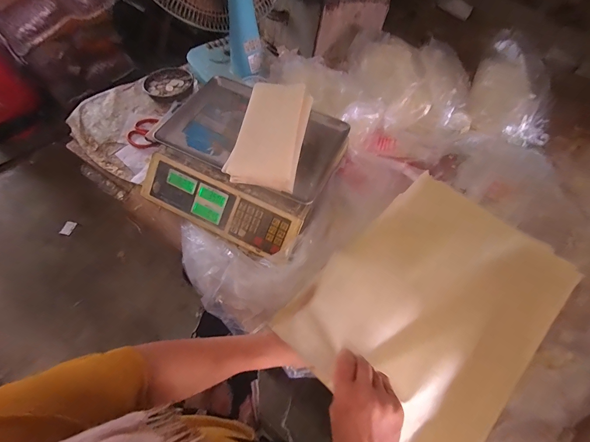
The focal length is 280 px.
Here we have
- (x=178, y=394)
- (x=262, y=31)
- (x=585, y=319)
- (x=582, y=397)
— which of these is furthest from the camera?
(x=262, y=31)

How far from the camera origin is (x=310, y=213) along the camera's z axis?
0.541m

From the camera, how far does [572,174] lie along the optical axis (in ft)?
2.270

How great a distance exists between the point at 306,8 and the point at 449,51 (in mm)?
415

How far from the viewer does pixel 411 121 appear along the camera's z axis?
678 millimetres

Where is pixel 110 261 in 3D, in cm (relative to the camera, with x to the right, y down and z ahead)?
(-65.5, 14.5, 99.9)

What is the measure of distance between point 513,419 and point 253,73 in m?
0.885

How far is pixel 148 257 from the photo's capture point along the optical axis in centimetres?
99.1

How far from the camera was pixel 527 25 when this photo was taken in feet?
3.161

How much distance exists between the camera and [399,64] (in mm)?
694

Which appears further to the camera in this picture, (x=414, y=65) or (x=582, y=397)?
(x=414, y=65)

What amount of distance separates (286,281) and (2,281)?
1140 millimetres

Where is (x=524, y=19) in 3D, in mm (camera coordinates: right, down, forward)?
(793, -698, 976)

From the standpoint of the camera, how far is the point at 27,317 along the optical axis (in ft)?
3.082

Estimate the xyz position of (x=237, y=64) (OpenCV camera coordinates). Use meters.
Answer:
(-0.149, -0.406, 0.731)

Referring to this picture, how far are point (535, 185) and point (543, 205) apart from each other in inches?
1.83

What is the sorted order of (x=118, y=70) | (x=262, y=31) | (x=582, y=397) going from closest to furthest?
(x=582, y=397) < (x=262, y=31) < (x=118, y=70)

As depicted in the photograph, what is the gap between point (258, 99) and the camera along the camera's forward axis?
568 millimetres

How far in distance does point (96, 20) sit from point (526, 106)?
5.345ft

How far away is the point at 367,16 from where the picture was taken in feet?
2.674

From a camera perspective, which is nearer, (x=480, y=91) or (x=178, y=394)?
(x=178, y=394)

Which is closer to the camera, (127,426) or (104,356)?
(127,426)

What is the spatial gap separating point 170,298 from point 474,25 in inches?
58.21
